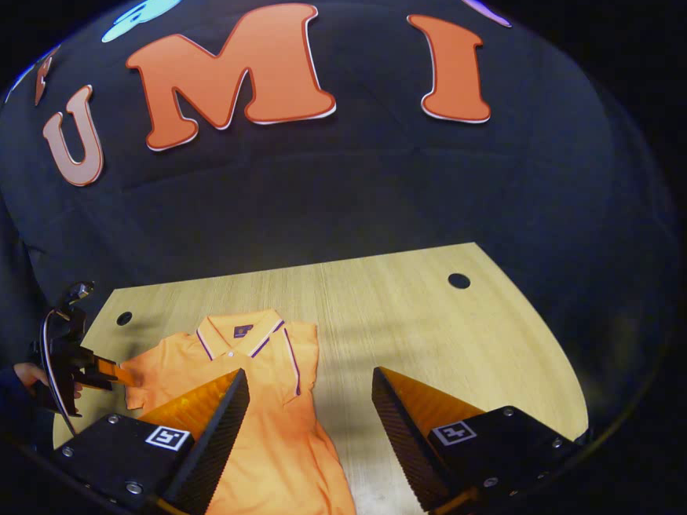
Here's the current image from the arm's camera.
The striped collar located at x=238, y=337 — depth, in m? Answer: about 0.40 m
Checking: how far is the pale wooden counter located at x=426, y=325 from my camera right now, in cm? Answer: about 42 cm
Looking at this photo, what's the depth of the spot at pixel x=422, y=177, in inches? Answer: about 19 in
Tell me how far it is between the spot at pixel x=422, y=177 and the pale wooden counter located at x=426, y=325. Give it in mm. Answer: about 329 mm
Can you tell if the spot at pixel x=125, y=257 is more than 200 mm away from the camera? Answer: yes
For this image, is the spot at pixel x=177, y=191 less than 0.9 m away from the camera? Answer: yes
